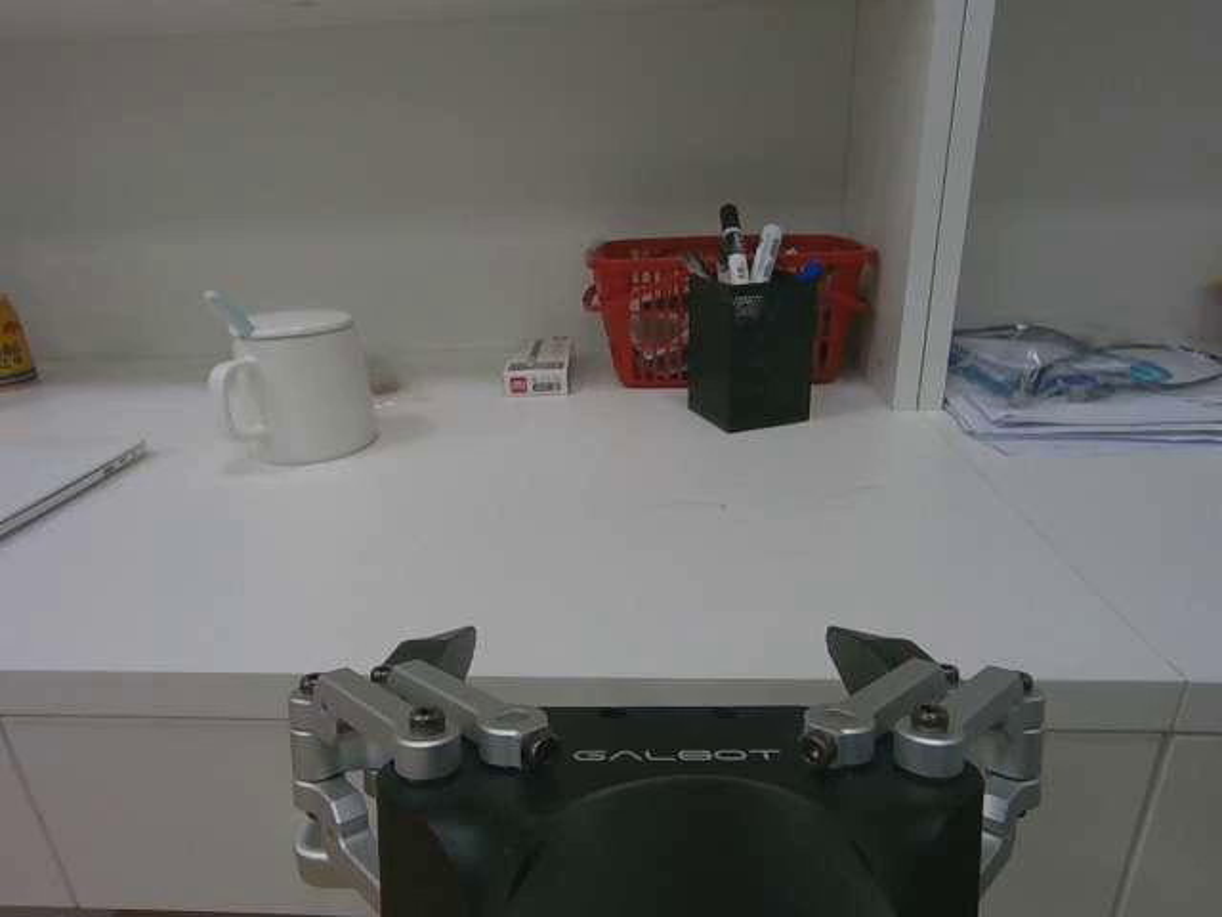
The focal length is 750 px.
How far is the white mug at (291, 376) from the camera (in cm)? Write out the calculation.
True size ≈ 10.2 cm
Endpoints: (210, 382), (366, 372)
Size in the image = √((366 − 210)² + (382 − 372)²) = 156 px
Depth = focal length × true size ÷ size in the image = 750 × 10.2 ÷ 156 = 49.0 cm
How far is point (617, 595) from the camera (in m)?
0.355
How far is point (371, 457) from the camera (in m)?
0.538
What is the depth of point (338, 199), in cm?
78.4
